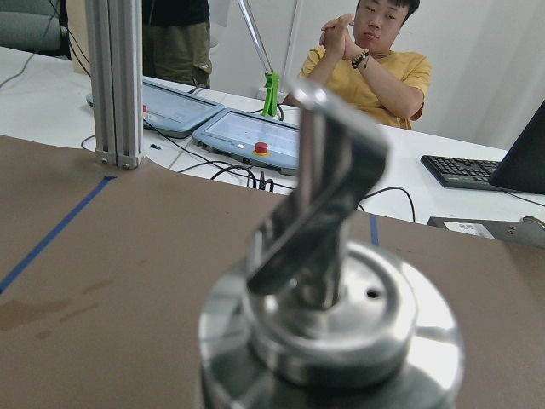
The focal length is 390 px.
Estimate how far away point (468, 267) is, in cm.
54.8
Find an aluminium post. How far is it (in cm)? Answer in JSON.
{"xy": [120, 85], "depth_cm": 52.7}
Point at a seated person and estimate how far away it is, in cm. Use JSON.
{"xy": [374, 51], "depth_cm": 146.9}
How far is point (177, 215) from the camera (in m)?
0.54
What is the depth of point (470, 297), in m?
0.50
